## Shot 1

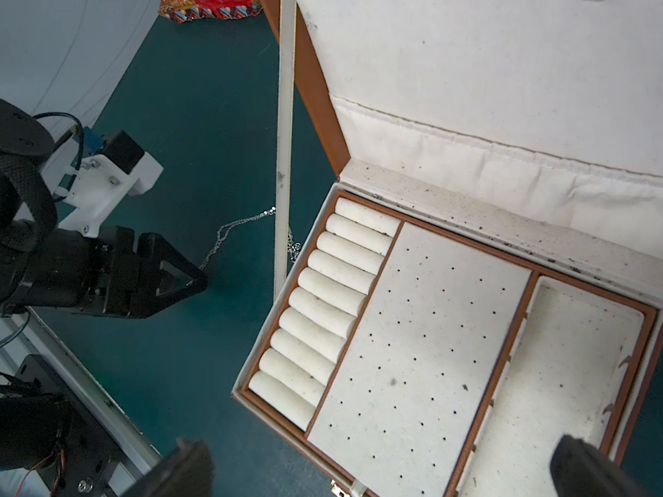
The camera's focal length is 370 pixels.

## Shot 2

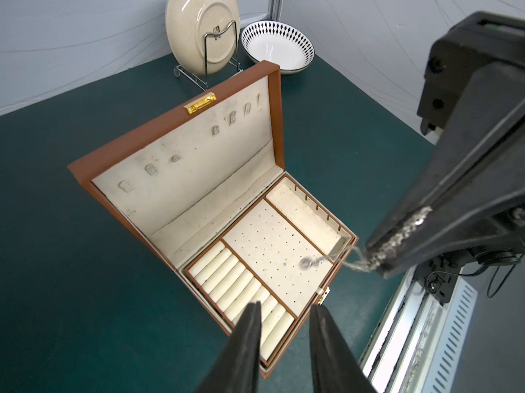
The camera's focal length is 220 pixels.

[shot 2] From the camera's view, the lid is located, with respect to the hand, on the left.
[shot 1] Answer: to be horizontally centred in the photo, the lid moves left.
